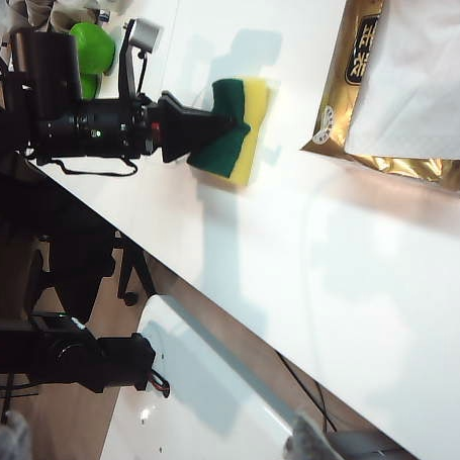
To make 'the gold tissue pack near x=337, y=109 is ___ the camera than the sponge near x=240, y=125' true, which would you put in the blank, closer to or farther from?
Closer to

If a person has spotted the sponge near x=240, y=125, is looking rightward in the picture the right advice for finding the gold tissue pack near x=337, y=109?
Yes

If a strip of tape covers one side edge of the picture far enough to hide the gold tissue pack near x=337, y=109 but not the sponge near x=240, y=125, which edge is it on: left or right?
Right

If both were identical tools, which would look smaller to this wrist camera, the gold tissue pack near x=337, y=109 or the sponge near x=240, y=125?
The sponge

